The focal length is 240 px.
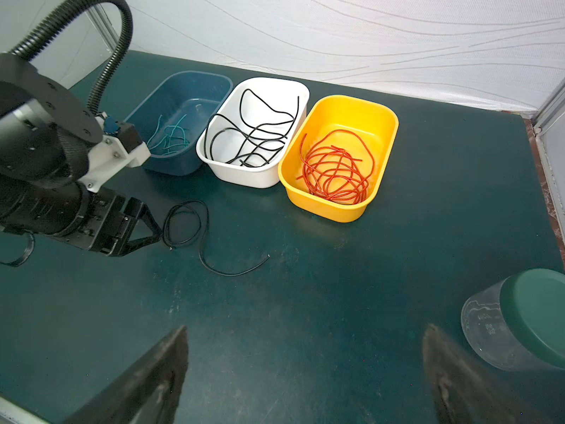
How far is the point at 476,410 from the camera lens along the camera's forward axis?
0.063m

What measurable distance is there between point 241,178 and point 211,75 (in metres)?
0.281

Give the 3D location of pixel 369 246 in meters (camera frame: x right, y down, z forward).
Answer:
(0.141, 0.052, 0.370)

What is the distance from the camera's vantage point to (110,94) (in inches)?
26.23

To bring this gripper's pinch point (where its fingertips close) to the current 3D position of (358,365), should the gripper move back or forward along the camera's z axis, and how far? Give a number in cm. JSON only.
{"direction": "forward", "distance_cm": 20.0}

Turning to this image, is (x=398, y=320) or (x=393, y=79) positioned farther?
(x=393, y=79)

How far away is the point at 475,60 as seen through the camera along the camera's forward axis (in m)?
0.464

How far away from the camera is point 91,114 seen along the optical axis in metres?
0.237

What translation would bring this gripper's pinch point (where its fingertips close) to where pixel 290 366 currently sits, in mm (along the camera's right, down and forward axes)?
(3, 134, 210)

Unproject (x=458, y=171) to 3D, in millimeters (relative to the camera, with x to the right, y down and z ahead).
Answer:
(335, -73, 421)

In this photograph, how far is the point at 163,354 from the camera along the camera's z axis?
85 mm

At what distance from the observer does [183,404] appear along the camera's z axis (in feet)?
0.996

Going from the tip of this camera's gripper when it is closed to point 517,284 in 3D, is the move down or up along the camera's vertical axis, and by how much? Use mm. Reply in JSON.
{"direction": "down", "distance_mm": 20}

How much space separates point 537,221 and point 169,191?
64.6 cm

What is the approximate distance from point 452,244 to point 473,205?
0.089 metres

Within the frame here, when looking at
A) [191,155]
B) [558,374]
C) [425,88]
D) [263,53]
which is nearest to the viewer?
[558,374]

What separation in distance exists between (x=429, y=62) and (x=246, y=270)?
0.571 meters

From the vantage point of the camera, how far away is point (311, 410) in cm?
28.1

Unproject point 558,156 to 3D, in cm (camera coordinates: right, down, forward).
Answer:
(57.2, -10.7, 43.4)

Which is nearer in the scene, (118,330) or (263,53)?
(118,330)

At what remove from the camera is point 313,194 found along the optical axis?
426 millimetres

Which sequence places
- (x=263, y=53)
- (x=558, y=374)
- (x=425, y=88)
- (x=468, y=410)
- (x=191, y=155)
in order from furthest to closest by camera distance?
(x=263, y=53)
(x=425, y=88)
(x=191, y=155)
(x=558, y=374)
(x=468, y=410)

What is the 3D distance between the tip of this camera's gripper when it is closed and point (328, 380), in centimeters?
24.9

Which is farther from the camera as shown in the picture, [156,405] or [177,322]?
[177,322]

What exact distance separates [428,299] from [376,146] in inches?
11.11

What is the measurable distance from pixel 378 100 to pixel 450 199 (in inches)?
11.50

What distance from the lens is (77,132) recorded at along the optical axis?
0.206 m
